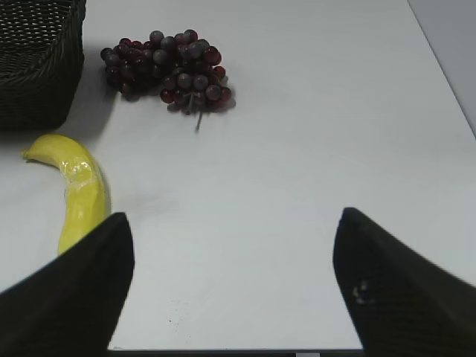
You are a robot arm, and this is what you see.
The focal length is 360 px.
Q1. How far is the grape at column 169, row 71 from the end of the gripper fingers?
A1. About 0.370 m.

